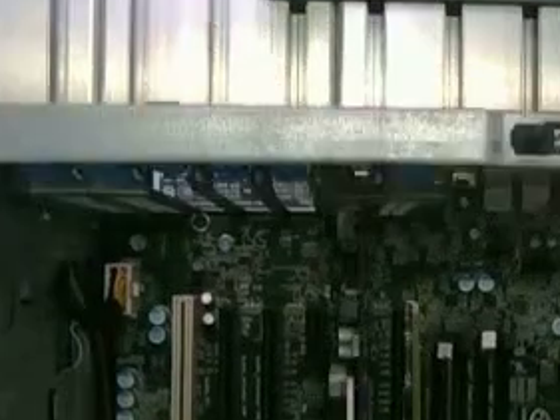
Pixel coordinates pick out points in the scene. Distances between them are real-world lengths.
Tell me the distance between the spot at pixel (315, 417) and the spot at pixel (118, 114).
~0.196 m
which is nearer, the spot at pixel (210, 144) or the spot at pixel (214, 397)
the spot at pixel (210, 144)
how far away is the spot at pixel (104, 68) from the camera in this shot
~0.411 m
